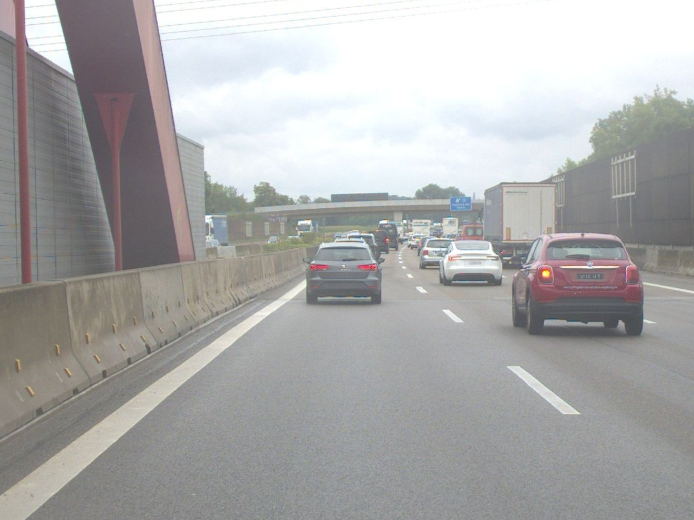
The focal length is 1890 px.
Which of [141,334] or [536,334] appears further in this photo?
[536,334]

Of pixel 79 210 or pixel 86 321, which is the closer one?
pixel 86 321

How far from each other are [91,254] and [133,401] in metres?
19.5

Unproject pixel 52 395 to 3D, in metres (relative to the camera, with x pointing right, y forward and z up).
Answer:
(-2.35, 15.06, -1.07)

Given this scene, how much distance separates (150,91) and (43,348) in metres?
19.3

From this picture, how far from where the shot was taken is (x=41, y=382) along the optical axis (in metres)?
15.0

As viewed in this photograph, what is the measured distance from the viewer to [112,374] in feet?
60.7

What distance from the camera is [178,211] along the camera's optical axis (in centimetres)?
3798

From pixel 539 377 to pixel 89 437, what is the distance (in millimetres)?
7295

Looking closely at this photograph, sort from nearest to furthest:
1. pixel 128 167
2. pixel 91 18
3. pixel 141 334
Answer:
1. pixel 141 334
2. pixel 91 18
3. pixel 128 167

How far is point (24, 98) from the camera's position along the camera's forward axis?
2974 cm

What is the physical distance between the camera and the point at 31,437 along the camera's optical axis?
13828 mm

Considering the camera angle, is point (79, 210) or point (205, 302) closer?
point (205, 302)

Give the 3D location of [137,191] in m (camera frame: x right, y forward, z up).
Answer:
(-3.80, 34.30, 1.24)

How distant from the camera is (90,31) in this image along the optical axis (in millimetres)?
32506

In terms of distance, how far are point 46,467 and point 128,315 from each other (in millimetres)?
8528

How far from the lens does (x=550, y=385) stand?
19147mm

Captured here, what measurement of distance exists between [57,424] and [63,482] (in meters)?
3.37

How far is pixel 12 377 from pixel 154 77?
20.2 meters

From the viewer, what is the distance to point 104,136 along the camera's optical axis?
128 ft

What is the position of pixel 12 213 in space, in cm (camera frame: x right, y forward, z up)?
(-506, 2866, 70)

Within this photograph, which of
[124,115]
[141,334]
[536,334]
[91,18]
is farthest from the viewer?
[124,115]

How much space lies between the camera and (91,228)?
36.5 meters
